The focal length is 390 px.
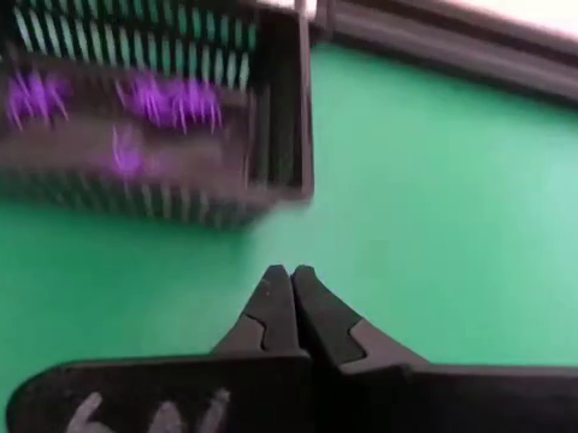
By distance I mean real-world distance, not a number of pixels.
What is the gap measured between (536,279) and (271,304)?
7.96 inches

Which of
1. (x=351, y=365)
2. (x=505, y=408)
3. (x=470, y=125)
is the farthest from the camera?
(x=470, y=125)

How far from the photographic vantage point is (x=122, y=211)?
166 mm

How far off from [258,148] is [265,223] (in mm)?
37

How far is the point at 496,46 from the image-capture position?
289 millimetres

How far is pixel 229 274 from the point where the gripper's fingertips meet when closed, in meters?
0.070

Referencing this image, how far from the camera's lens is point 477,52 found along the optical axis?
0.279 metres

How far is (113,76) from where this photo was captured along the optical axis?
19.3 cm

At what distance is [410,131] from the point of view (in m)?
0.256

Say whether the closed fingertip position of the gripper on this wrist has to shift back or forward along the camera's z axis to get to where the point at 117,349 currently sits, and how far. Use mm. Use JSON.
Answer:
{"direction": "forward", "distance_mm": 35}

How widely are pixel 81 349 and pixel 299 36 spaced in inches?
6.12

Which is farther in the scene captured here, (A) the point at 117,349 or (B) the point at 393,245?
(B) the point at 393,245

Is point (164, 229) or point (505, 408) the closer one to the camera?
point (505, 408)

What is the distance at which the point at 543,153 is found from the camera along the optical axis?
0.926ft

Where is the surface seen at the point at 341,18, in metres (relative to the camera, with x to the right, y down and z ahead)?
(0.034, -0.129, 0.255)

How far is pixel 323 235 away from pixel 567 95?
23.0cm

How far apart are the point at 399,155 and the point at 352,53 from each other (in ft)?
0.290

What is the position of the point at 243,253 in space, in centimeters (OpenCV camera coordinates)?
(-2.1, 1.7, 18.1)

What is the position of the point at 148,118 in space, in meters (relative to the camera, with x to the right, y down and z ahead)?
(-0.069, -0.048, 0.186)

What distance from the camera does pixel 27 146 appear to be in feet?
0.539

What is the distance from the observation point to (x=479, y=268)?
21.6 cm

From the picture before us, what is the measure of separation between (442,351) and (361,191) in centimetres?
9.0

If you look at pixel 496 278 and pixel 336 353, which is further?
pixel 496 278

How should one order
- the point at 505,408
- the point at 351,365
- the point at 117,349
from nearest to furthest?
the point at 505,408, the point at 351,365, the point at 117,349

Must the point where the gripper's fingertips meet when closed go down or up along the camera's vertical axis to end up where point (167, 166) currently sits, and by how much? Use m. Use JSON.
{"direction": "up", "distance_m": 0.042}

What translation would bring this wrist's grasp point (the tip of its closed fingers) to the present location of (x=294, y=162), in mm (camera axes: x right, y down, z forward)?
(0, -39, 37)

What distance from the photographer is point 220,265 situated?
0.175 metres
